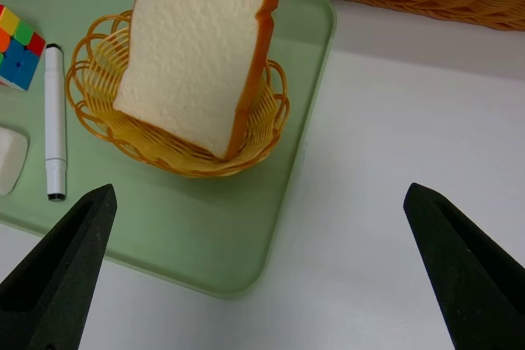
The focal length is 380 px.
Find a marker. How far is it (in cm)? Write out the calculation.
Location: (56, 164)
Edge pixels: (53, 43), (56, 200)
Size in pixels = √((56 - 53)² + (200 - 43)²) = 157 px
Physical size ≈ 15.2 cm
Depth = focal length · physical size / size in pixels = 380 · 15.2 / 157 = 36.8 cm
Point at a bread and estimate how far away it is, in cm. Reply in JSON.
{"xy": [198, 38], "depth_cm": 26.3}
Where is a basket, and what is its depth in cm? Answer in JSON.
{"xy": [144, 142], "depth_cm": 30.1}
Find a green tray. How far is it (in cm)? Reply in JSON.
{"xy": [193, 229], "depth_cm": 31.8}
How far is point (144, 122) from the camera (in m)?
0.30
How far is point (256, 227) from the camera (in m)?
0.31
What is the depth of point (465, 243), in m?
0.09
